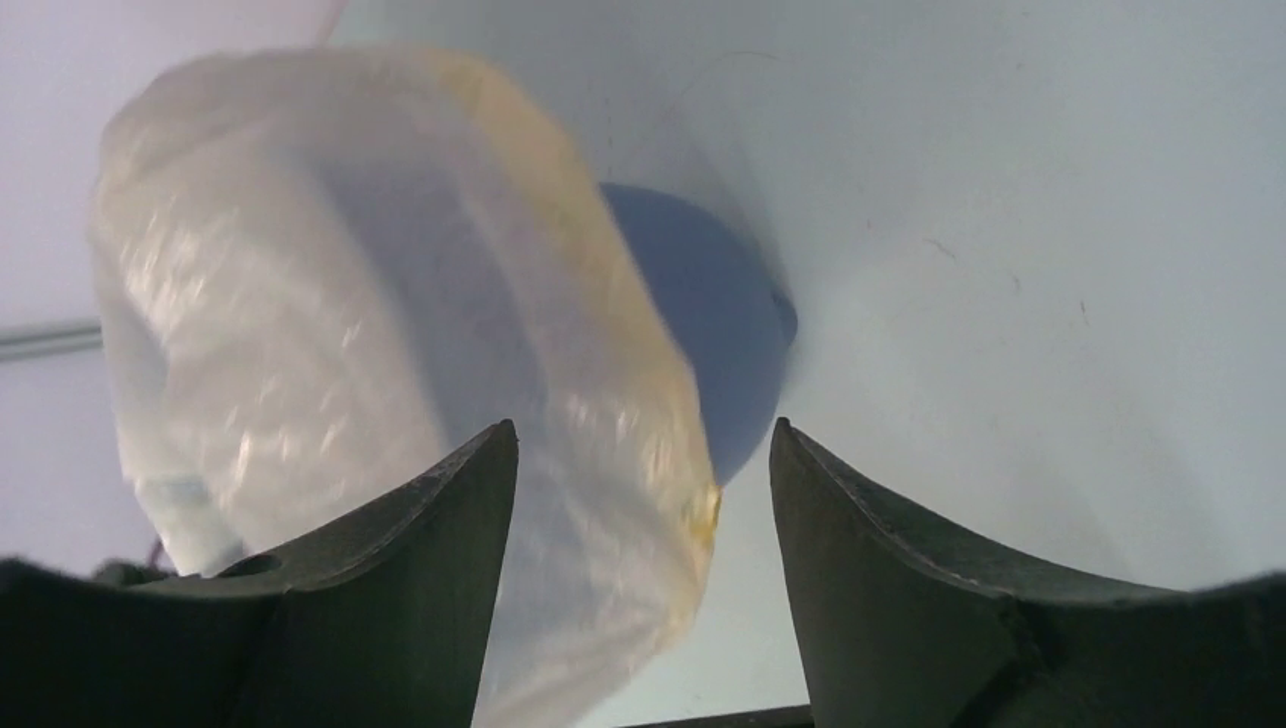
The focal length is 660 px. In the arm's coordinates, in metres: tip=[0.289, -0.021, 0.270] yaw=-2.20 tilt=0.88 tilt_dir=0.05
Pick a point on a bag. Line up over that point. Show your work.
Bag: pixel (381, 348)
Where the gripper would land: (936, 303)
Gap right in the picture ≈ -0.082 m
Gap up in the picture ≈ 0.012 m (as if seen from straight overhead; perspective puts the point's pixel below the landing spot)
Picture right, in the arm's axes = (cos(yaw), sin(yaw)) = (cos(-2.20), sin(-2.20)) = (-0.589, -0.808)
Picture up, in the arm's axes = (-sin(yaw), cos(yaw)) = (0.808, -0.589)
Move = gap right × picture right + gap up × picture up = -0.082 × (-0.589, -0.808) + 0.012 × (0.808, -0.589) = (0.058, 0.059) m
Goal = tip + move = (0.289, -0.021) + (0.058, 0.059) = (0.347, 0.038) m
Distance to move = √(0.058² + 0.059²) = 0.083 m
Lined up already (within 0.02 m)? 0.083 ≥ 0.02, so no
